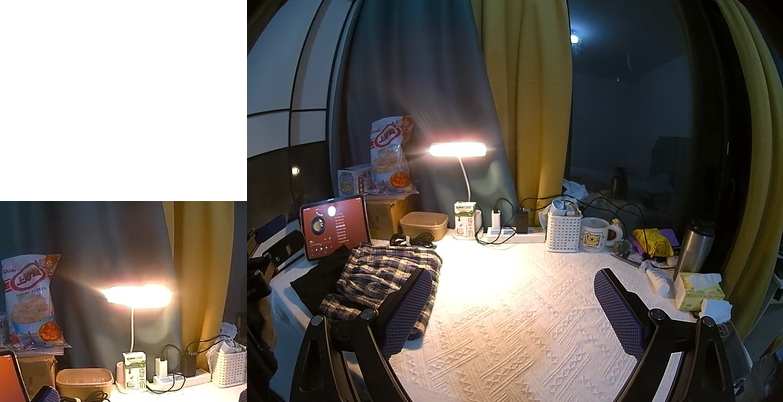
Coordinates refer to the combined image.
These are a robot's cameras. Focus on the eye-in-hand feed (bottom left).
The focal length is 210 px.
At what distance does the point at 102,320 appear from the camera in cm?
59.5

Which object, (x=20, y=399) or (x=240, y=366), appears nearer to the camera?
(x=20, y=399)

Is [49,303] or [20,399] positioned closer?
[20,399]

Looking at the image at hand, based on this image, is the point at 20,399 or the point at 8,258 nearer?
the point at 20,399

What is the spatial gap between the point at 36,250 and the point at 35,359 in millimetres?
317

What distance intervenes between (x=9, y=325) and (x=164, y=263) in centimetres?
46.2

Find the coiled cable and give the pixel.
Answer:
(85, 400)

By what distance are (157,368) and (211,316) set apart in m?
0.228

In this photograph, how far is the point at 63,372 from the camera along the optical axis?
23.06 inches

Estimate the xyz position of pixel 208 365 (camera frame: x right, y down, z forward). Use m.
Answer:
(0.270, 0.200, 0.615)

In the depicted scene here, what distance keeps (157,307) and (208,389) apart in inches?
11.52

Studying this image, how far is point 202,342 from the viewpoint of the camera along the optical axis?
2.024 ft

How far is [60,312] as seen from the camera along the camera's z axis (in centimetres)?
60.8

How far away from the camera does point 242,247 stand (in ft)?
2.707

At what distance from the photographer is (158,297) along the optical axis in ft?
1.738

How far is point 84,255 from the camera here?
0.578 metres

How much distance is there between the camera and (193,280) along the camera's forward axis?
23.87 inches

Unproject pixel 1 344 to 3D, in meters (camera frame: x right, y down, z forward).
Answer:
(-0.353, 0.106, 0.530)
